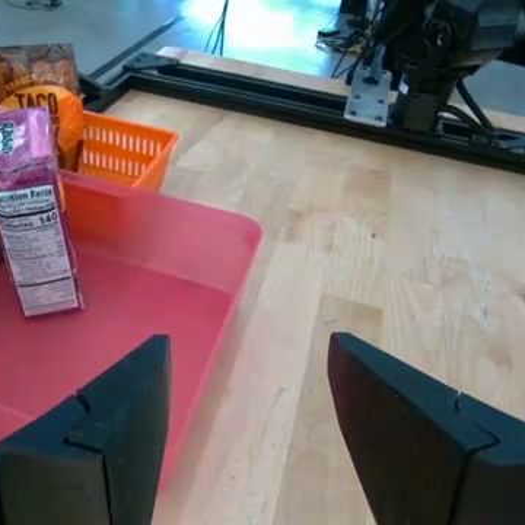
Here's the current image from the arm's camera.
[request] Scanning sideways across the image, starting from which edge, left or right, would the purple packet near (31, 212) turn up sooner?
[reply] left
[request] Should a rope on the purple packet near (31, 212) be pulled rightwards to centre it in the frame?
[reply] yes
